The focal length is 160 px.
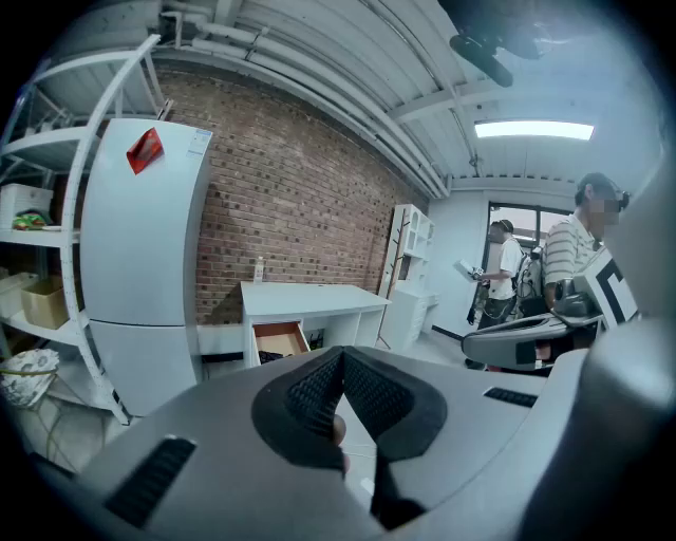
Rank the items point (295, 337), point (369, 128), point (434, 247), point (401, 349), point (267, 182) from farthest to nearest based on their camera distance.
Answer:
point (434, 247) → point (401, 349) → point (369, 128) → point (267, 182) → point (295, 337)

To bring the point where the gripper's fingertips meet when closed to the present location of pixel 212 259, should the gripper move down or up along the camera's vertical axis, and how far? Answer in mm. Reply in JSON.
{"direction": "up", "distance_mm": 139}

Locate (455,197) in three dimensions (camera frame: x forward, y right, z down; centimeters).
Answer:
(247.1, 220.3, -140.3)

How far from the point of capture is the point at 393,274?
175.1 cm

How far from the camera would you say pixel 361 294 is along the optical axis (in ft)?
5.08

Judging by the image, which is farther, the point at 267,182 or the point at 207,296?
the point at 267,182

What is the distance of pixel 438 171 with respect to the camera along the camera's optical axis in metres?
2.36

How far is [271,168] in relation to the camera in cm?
110.3

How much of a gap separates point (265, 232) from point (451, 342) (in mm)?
3059

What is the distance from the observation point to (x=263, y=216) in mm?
1160

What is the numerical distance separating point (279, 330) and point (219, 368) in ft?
2.50

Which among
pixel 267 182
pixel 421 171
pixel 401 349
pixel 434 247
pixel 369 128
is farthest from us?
pixel 434 247

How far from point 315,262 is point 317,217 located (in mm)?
439

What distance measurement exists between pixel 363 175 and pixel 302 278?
137.0 centimetres

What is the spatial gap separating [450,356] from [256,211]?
281.5 cm

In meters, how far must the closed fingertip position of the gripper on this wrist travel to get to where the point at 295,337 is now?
0.98

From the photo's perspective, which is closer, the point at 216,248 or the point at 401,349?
the point at 216,248

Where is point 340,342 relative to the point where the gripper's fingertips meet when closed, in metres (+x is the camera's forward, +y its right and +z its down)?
(1.294, 0.005, 0.612)

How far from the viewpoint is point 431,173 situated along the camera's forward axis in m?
1.94

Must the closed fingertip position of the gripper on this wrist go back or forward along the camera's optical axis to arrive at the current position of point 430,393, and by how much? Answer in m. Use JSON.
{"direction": "back", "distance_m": 0.063}

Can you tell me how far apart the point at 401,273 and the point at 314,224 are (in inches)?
63.76

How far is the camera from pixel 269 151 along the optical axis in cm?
105.3

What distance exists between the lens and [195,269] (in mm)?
919

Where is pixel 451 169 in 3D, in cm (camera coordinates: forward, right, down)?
(218.6, 197.3, -178.8)

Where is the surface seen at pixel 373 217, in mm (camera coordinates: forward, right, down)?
(1947, 434, -687)

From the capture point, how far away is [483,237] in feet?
7.14

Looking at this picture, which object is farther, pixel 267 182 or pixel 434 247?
pixel 434 247
